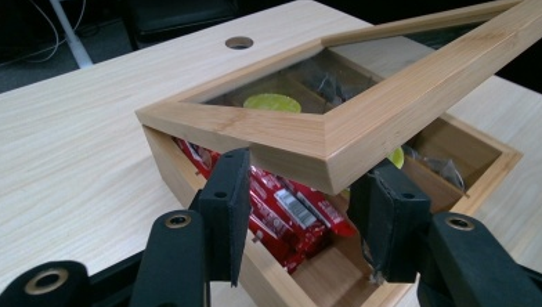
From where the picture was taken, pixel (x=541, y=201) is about 30 centimetres away.
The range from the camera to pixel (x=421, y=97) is 10 centimetres.
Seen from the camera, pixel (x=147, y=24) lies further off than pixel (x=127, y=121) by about 69 centimetres.
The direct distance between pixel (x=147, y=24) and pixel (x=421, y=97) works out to 118 centimetres.
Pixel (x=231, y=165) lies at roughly 9 centimetres from the camera.
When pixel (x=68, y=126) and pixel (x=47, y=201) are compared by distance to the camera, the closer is pixel (x=47, y=201).
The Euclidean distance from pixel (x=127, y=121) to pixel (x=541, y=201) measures 47 centimetres.
